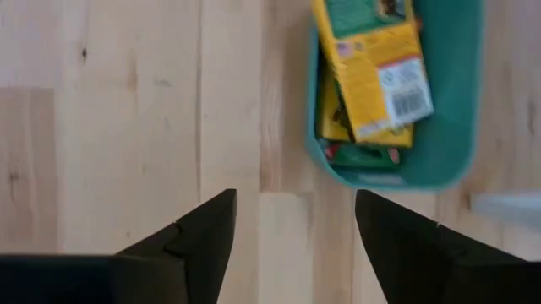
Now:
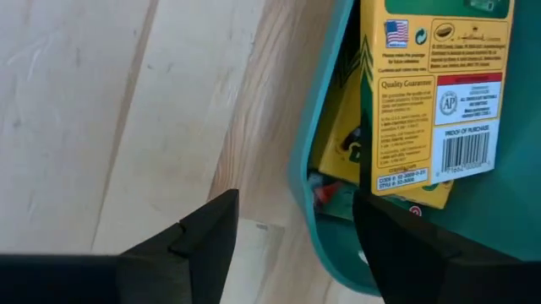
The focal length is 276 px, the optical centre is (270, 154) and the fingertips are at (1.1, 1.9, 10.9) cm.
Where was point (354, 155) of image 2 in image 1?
[342, 123]
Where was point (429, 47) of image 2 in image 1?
[366, 51]
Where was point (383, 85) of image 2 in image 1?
[345, 78]
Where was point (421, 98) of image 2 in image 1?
[370, 79]
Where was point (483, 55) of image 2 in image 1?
[401, 46]
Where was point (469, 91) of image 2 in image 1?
[400, 68]
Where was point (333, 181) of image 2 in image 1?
[334, 143]
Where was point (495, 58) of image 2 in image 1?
[410, 45]
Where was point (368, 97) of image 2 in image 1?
[339, 87]
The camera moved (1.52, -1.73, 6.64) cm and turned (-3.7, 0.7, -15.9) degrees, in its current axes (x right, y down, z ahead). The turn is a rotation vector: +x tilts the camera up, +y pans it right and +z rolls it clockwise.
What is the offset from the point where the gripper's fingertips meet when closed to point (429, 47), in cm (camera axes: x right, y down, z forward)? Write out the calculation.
Same point in image 1: (366, 51)
Lens distortion: small
Without the rotation = (366, 51) rotated by (3.7, -0.7, 15.9) degrees = (392, 62)
Disparity in x = 392 - 429 = -37 px
Pixels from centre = 392 - 270 = 122 px
Depth = (focal length · move right - pixels from centre · move ahead) / disparity = (276 · 1.52 - 122 · 6.64) / (-37) = (419.52 - 810.08) / (-37) = -390.56 / (-37) = 10.6 cm
Right of the camera = (x - centre x) · depth / focal length = (429 - 270) · 10.6 / 276 = 6.1 cm
Down from the camera = (y - centre y) · depth / focal length = (47 - 154) · 10.6 / 276 = -4.1 cm
From the fingertips = (right, down, depth) - fingertips = (6.1, -4.1, 10.6) - (1.1, 1.9, 10.9) = (5.0, -6.0, -0.3) cm
Would the fingertips close on that exact spot? no
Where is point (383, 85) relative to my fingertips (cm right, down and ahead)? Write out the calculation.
Same point in image 1: (345, 78)
Lens distortion: small
Without the rotation = (345, 78) rotated by (3.7, -0.7, 15.9) degrees = (363, 83)
Disparity in x = 363 - 383 = -20 px
Pixels from centre = 363 - 270 = 93 px
Depth = (focal length · move right - pixels from centre · move ahead) / disparity = (276 · 1.52 - 93 · 6.64) / (-20) = (419.52 - 617.52) / (-20) = -198 / (-20) = 9.9 cm
Right of the camera = (x - centre x) · depth / focal length = (383 - 270) · 9.9 / 276 = 4.1 cm
Down from the camera = (y - centre y) · depth / focal length = (85 - 154) · 9.9 / 276 = -2.5 cm
From the fingertips = (right, down, depth) - fingertips = (4.1, -2.5, 9.9) - (1.1, 1.9, 10.9) = (3.0, -4.4, -1.0) cm
Would the fingertips close on that exact spot? no
